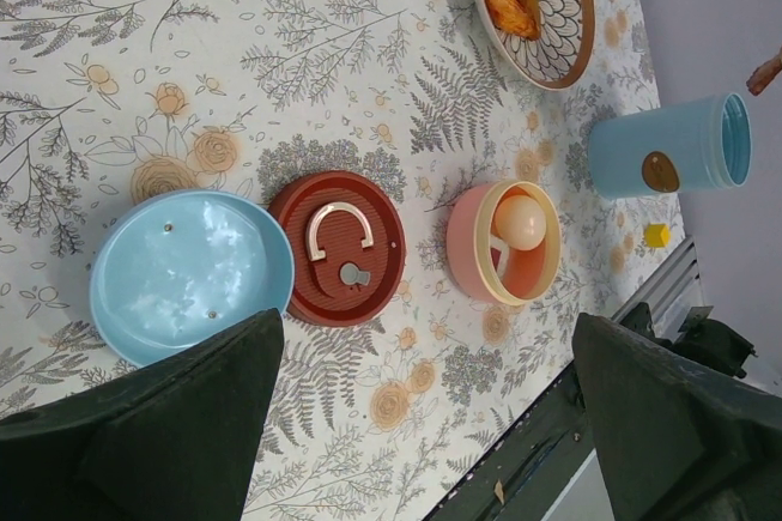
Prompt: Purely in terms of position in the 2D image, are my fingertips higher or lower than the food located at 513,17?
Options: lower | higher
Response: lower

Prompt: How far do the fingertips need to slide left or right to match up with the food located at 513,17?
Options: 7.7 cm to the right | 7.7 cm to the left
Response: 7.7 cm to the right

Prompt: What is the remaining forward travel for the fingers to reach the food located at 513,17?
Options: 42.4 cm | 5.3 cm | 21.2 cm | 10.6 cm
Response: 42.4 cm

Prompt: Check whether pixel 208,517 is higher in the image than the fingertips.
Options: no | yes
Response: no

